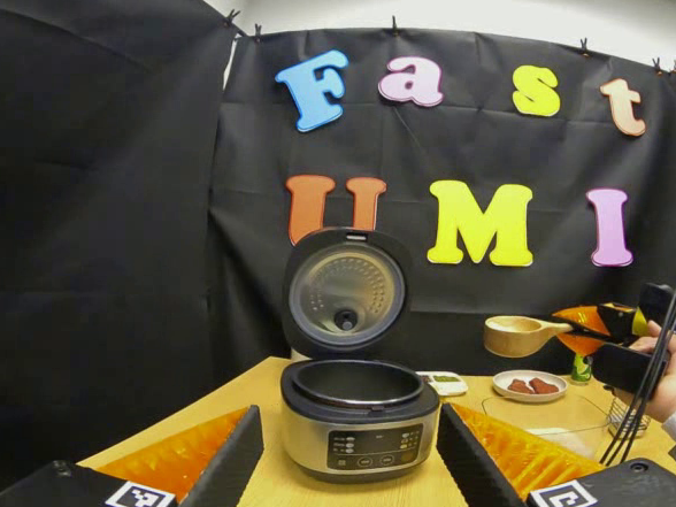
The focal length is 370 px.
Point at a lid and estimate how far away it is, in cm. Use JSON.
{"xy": [346, 261], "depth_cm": 59.4}
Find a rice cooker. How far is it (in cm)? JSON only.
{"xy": [361, 405], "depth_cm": 41.6}
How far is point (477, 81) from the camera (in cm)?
108.6
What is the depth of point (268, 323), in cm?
114.0
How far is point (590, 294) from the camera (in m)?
0.996
